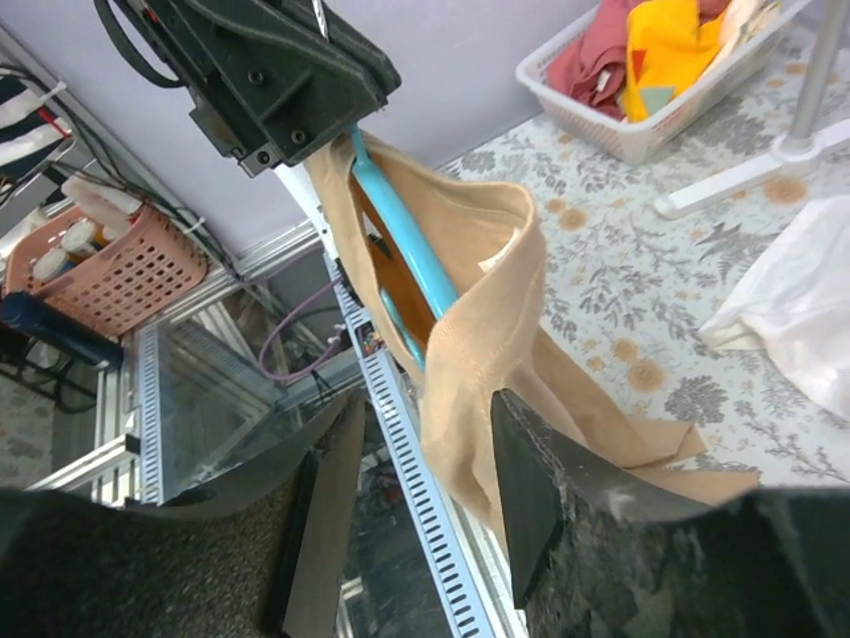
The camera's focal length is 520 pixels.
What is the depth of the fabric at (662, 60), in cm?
70.4
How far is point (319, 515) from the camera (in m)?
0.088
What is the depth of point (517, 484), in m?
0.102
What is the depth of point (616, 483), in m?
0.079
